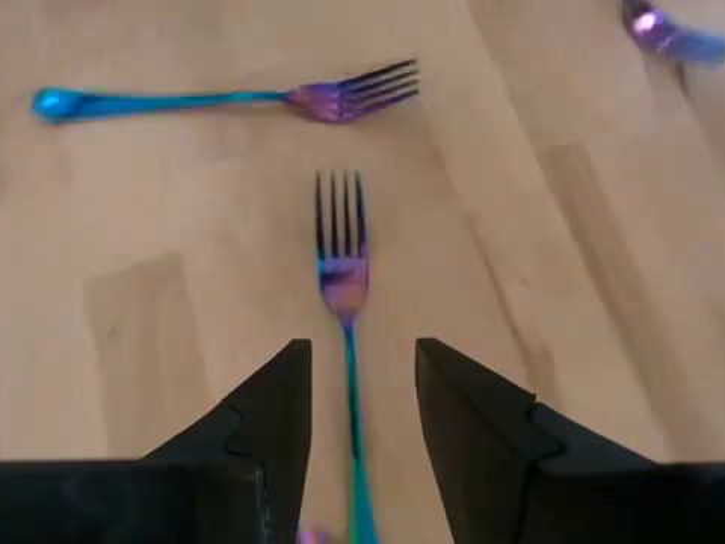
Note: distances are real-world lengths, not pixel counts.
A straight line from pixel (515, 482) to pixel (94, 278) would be 218 millimetres long.
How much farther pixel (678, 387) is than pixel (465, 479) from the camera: 149 millimetres.
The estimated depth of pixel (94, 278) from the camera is 224 millimetres.
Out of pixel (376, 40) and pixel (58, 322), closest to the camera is pixel (58, 322).
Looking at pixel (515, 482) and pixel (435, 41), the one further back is pixel (435, 41).
